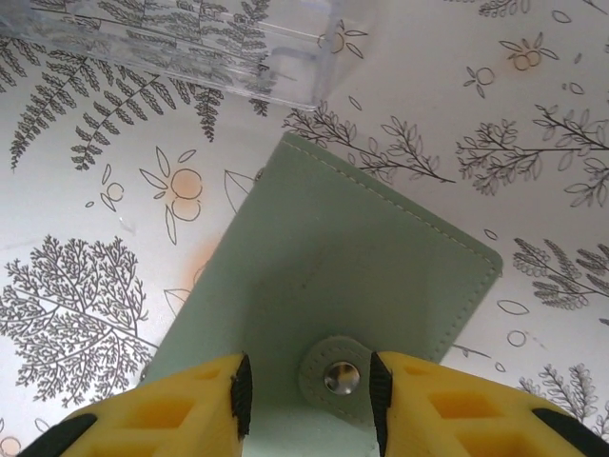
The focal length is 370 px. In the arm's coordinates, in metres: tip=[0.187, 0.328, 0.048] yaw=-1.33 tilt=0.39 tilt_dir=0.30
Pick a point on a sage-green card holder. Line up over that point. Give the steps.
Sage-green card holder: pixel (330, 270)
Spot straight below the gripper: (312, 353)
Error right in the picture ~ 0.005 m
Error up in the picture ~ 0.024 m
Picture right, in the arm's axes = (cos(yaw), sin(yaw)) = (cos(-1.33), sin(-1.33)) = (0.238, -0.971)
Picture up, in the arm's axes = (-sin(yaw), cos(yaw)) = (0.971, 0.238)
Move = error right * picture right + error up * picture up = 0.005 * (0.238, -0.971) + 0.024 * (0.971, 0.238) = (0.024, 0.001) m
Target = tip + move = (0.187, 0.328) + (0.024, 0.001) = (0.211, 0.329) m
Length of the move = sqrt(0.024**2 + 0.001**2) = 0.024 m
Lined up already (within 0.02 m)? 0.024 >= 0.02, so no
